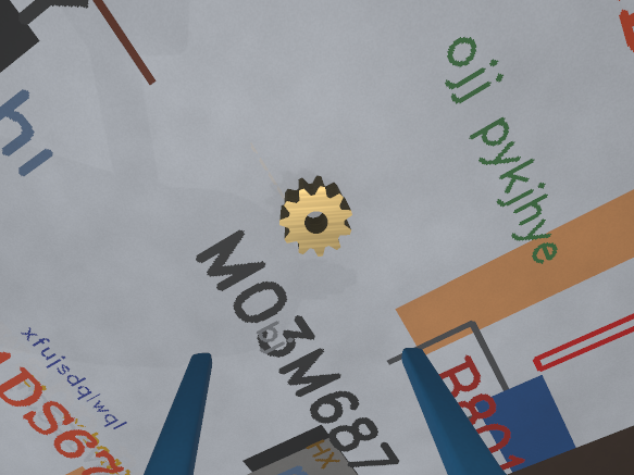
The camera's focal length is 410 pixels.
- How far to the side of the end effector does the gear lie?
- right 0.3 inches
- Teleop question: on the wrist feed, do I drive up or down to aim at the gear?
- up
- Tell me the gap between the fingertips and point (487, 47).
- 4.8 inches
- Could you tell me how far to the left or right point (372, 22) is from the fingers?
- right 1.0 inches
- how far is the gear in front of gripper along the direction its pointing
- 1.7 inches
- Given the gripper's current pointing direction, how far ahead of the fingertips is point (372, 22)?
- 2.4 inches
